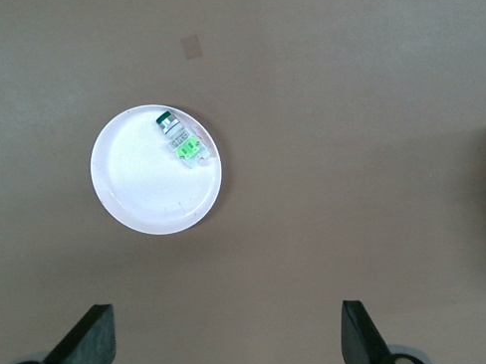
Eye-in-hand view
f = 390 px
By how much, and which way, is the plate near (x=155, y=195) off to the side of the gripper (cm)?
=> 13.4 cm to the left.
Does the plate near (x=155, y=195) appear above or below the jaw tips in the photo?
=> Above.
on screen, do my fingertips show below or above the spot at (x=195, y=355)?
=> Above.
